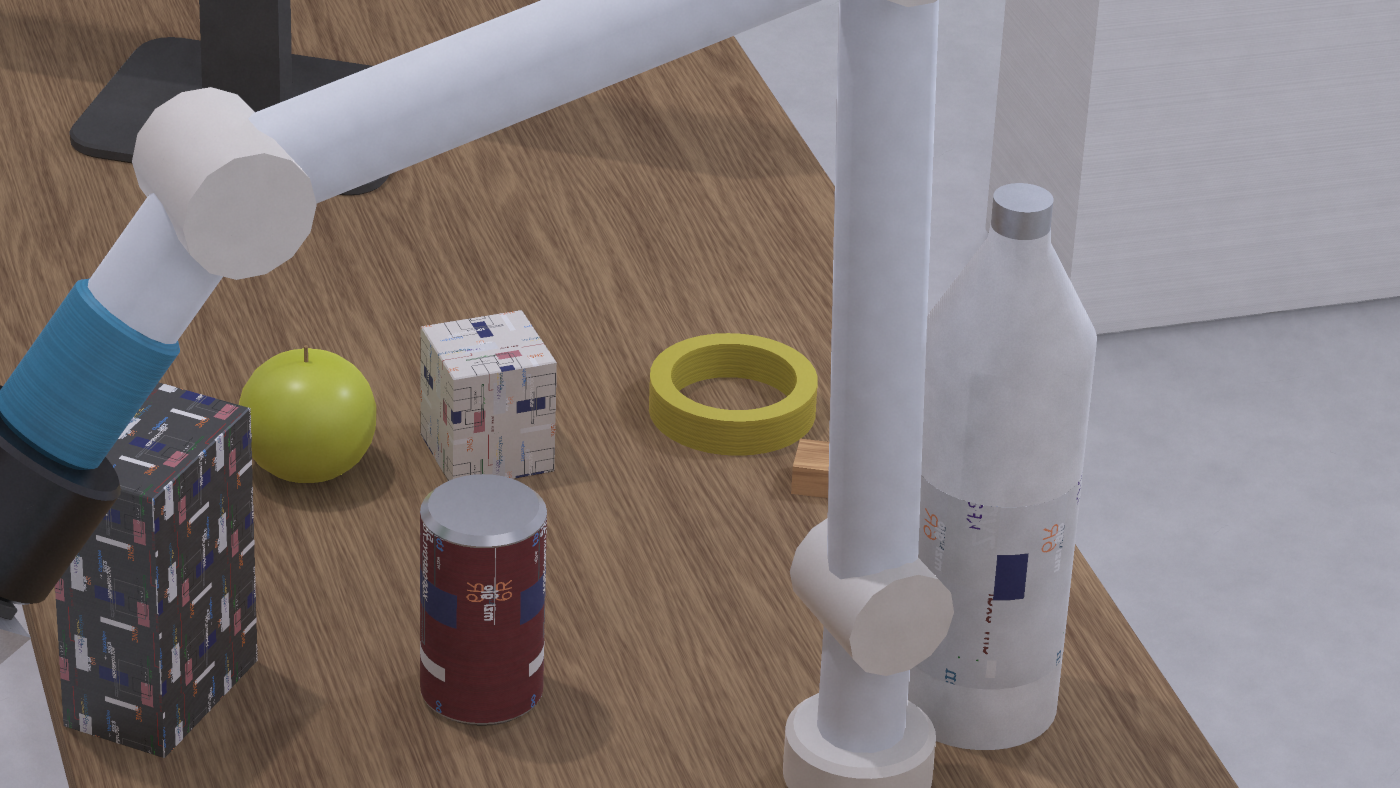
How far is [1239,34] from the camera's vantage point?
3.758m

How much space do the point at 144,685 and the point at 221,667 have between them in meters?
0.065

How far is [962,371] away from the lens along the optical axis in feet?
6.284

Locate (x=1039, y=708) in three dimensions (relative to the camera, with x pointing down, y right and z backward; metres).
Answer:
(0.167, 0.181, -2.031)

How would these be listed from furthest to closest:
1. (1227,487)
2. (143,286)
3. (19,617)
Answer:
(1227,487) > (19,617) > (143,286)

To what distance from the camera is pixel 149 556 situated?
1930mm

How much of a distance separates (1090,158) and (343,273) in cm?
149.5

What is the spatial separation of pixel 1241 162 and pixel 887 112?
6.984 ft

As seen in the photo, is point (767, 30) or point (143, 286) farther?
point (767, 30)

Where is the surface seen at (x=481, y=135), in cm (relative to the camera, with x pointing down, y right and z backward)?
(-11.3, -9.6, -166.9)

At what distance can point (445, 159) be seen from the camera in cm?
256.3

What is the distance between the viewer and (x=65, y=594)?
1968 millimetres

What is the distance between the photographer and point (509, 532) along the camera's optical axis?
1970mm

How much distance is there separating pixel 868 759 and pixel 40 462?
0.520m

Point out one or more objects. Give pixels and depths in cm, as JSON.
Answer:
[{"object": "box", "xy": [164, 578], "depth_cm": 194.3}]

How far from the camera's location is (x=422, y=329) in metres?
2.228

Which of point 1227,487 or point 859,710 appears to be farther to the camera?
point 1227,487

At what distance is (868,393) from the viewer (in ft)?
6.065
